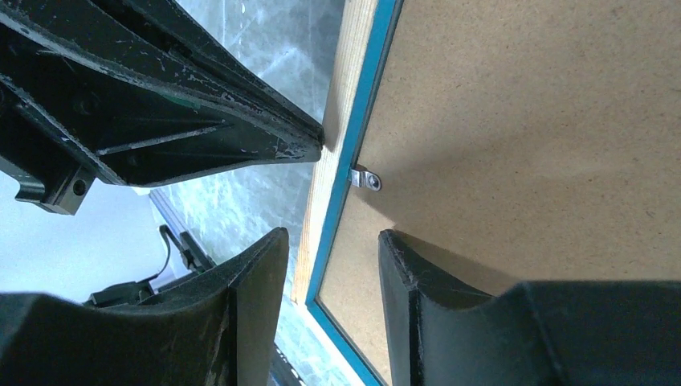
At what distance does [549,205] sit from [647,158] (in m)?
0.025

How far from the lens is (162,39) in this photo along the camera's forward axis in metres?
0.108

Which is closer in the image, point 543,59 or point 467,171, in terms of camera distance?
point 543,59

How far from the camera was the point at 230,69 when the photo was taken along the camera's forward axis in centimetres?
11.9

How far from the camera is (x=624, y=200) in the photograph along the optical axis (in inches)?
3.27

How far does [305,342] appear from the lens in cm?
30.3

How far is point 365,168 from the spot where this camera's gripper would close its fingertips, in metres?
0.032

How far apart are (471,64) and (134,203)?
71.3cm

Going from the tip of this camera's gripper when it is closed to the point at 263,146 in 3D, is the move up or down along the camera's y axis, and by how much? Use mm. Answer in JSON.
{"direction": "up", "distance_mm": 36}

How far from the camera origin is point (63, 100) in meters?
0.109

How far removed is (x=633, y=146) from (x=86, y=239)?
2.531 feet

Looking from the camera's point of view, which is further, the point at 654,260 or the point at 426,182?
the point at 426,182

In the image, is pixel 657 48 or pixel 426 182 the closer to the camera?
pixel 657 48

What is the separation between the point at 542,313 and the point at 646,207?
0.231ft

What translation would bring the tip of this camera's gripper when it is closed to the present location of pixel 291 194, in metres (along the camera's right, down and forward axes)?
(-0.031, -0.017, 0.082)

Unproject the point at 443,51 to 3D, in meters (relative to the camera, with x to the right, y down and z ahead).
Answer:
(0.029, -0.042, 0.105)

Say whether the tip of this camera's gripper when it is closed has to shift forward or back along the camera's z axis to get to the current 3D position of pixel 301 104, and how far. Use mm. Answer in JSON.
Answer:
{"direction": "forward", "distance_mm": 40}

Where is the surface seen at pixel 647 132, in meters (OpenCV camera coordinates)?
(0.066, -0.013, 0.076)

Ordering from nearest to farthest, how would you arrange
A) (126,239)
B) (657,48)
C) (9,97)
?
1. (657,48)
2. (9,97)
3. (126,239)

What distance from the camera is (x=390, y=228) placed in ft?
0.495

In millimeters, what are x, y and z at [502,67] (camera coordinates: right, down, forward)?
(42, -34, 94)

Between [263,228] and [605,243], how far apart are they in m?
0.242

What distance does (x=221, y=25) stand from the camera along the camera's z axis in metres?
0.229

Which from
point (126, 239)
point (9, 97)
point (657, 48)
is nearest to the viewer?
point (657, 48)

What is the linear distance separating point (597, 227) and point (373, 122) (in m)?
0.082

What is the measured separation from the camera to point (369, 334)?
19.5 cm

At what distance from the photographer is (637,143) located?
7.8 centimetres
